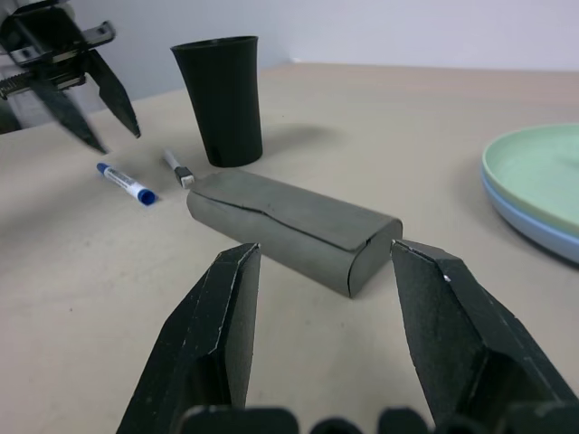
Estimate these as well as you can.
At what distance from the camera does the white marker at 178,168 appear in m?
=> 0.354 m
At what distance from the camera does the spot at 69,228 appear in m?
=> 0.298 m
At what distance from the camera does the spot at 471,212 appear in m?
=> 0.251 m
